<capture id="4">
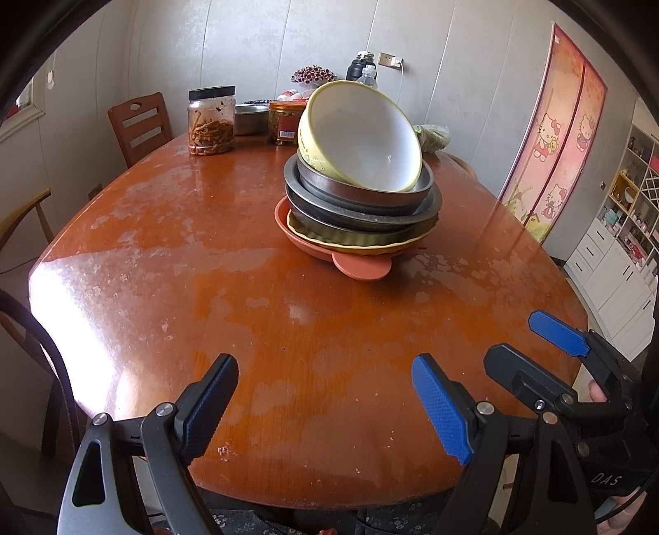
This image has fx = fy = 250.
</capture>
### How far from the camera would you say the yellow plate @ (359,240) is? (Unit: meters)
0.187 meters

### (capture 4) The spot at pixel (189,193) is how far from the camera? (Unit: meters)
0.292 meters

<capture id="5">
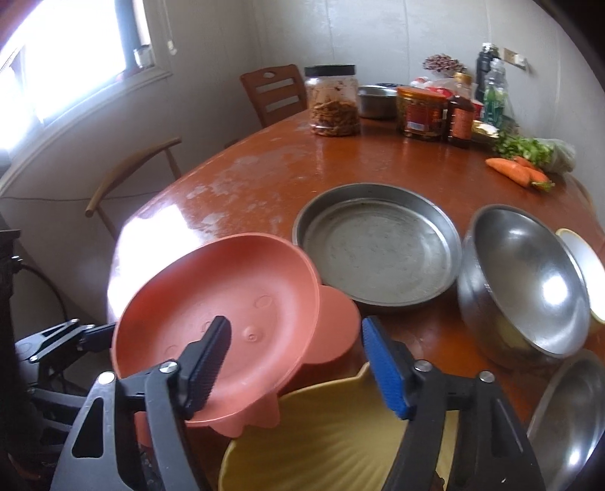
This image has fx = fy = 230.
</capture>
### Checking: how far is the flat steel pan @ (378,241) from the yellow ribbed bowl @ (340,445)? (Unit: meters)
0.162 meters

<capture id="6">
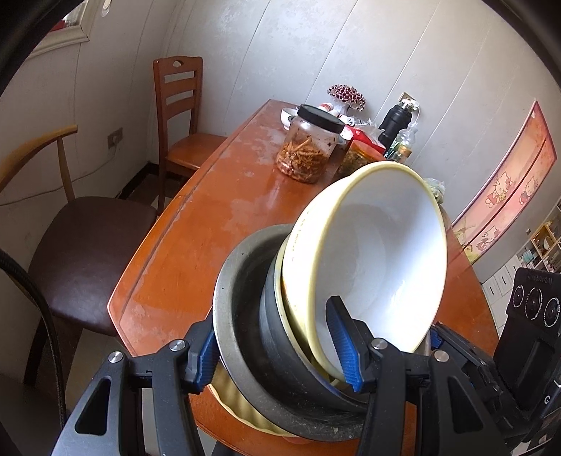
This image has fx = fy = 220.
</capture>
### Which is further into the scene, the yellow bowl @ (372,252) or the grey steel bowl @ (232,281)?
The yellow bowl

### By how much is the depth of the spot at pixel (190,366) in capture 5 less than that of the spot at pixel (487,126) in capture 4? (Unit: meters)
0.997 meters

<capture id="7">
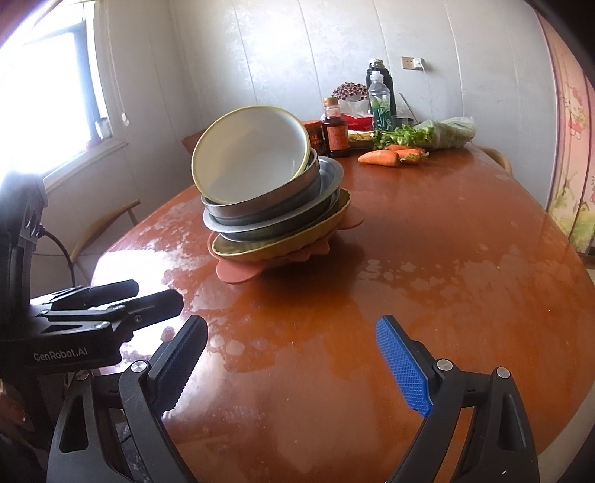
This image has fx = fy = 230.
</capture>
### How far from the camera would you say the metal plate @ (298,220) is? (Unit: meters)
0.175 meters

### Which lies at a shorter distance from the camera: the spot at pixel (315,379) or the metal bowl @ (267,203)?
The spot at pixel (315,379)

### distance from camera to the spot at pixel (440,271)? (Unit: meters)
0.181 meters

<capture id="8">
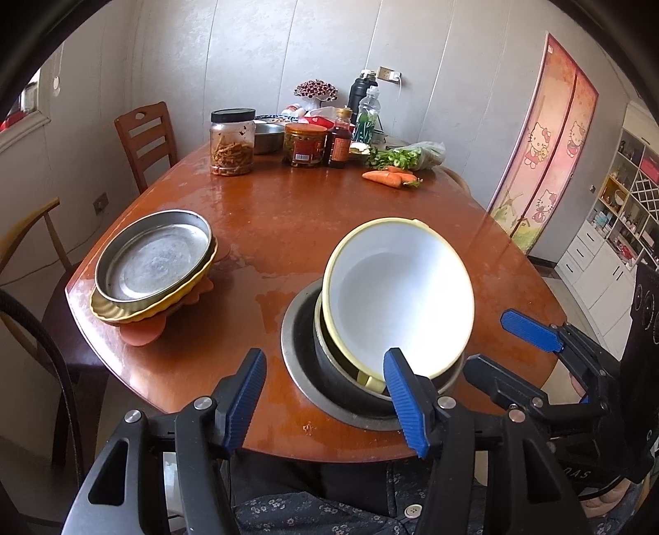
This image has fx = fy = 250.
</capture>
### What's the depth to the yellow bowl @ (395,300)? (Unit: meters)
0.173 meters

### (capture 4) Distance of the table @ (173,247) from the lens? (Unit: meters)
0.214 meters

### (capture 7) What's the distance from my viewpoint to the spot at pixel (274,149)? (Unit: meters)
0.220 meters

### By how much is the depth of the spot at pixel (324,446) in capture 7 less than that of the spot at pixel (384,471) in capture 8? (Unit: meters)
0.208 meters

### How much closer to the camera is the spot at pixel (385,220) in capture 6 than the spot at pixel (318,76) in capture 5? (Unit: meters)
0.173 meters

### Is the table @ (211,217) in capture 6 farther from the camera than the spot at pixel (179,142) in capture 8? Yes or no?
No

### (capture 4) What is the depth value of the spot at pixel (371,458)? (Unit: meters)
0.119 meters

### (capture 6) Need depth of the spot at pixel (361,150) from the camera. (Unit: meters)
0.467 meters

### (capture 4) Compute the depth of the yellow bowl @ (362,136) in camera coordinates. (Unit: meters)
0.205 meters

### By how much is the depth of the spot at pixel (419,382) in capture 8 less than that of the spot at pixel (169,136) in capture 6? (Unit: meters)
1.090 meters

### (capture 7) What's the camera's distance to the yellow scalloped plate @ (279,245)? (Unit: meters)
0.177 meters

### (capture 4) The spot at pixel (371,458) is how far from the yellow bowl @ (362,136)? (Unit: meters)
0.254 meters

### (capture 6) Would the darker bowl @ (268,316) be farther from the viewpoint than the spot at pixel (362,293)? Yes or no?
No

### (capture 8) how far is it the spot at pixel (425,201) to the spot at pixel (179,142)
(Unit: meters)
1.322 meters

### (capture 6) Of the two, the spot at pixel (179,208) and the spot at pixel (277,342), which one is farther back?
The spot at pixel (179,208)

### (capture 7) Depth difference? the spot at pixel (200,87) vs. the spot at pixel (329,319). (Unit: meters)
1.007 meters

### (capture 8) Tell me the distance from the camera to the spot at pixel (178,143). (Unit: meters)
1.063 meters

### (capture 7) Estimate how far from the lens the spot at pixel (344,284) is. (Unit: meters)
0.196 meters

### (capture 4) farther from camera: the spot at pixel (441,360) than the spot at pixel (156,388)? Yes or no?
Yes

